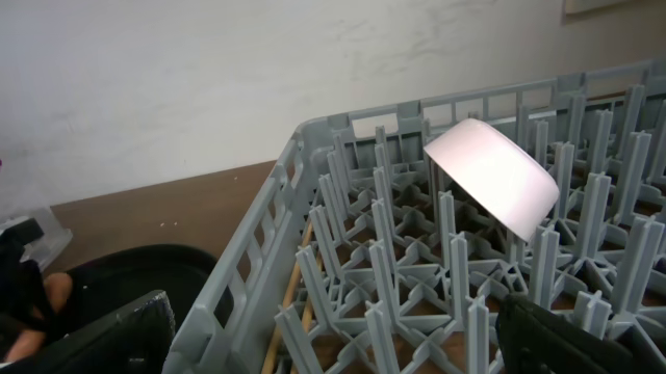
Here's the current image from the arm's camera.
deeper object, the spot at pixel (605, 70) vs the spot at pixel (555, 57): the spot at pixel (555, 57)
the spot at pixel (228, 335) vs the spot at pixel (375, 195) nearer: the spot at pixel (228, 335)
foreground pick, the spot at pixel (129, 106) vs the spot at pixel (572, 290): the spot at pixel (572, 290)
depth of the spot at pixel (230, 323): 9.4 inches
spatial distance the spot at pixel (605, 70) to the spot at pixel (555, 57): 6.9 inches
